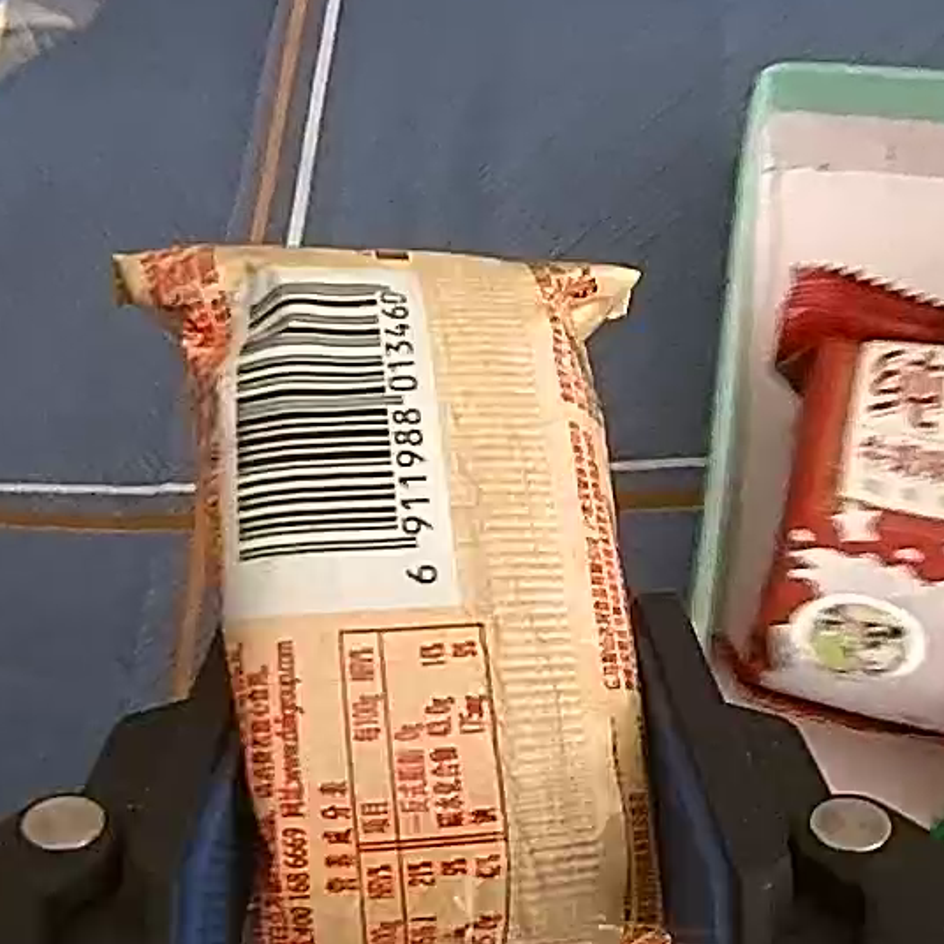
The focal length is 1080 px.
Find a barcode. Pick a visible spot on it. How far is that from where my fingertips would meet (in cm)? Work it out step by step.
Where the fingertips would meet: pixel (450, 630), depth ≈ 12.9 cm
Barcode: pixel (330, 430), depth ≈ 10.6 cm
Forward = object depth - fingertip depth = 10.6 - 12.9 = -2.3 cm
Right of the fingertips ≈ -1.2 cm
Down from the fingertips ≈ -2.7 cm
Distance = √(forward² + right² + down²) = √((-2.3)² + (-1.2)² + (-2.7)²) = 3.7 cm
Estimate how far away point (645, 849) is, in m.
0.088
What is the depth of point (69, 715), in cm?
20.7
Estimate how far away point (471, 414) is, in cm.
11.0
